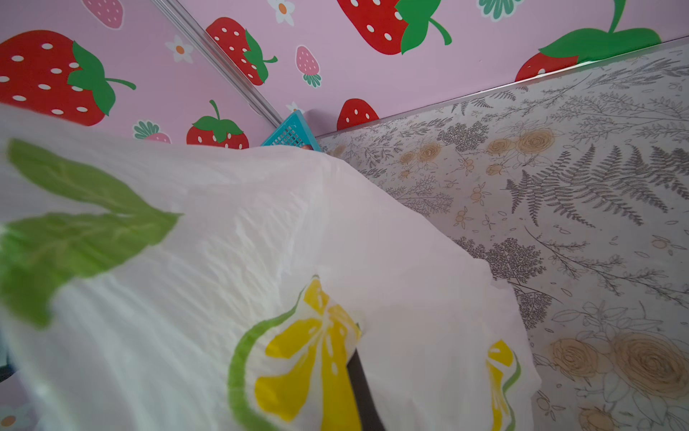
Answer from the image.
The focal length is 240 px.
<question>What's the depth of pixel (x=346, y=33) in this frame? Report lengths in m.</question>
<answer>about 0.486 meters</answer>
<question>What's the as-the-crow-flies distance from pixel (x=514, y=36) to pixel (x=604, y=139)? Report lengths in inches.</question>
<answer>about 8.0 inches</answer>
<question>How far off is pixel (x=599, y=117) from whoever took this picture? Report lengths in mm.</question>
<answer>about 285 millimeters</answer>
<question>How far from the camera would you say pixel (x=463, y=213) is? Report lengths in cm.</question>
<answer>about 32.6 centimeters</answer>
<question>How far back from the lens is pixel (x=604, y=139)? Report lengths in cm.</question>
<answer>about 26.9 centimeters</answer>
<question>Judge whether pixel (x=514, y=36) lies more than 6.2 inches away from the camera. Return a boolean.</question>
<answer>true</answer>
